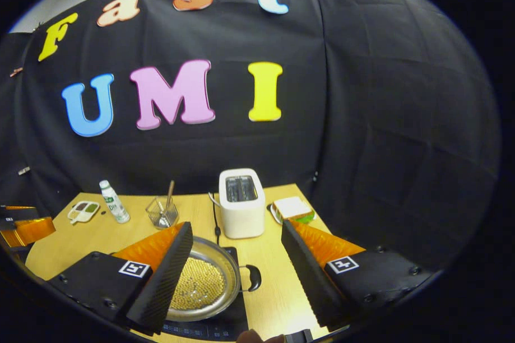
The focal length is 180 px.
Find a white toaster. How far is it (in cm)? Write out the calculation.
Position in the image: (242, 203)
Edge pixels: (219, 205), (265, 201)
Apparent size = sqrt((265 - 219)**2 + (205 - 201)**2) = 46 px
True size ~ 12.4 cm
Depth = focal length * true size / apparent size = 180 * 12.4 / 46 = 48.5 cm
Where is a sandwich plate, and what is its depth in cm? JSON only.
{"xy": [292, 209], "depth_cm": 55.4}
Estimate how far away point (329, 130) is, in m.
0.90
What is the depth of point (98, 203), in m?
0.63
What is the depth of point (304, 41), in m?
0.75
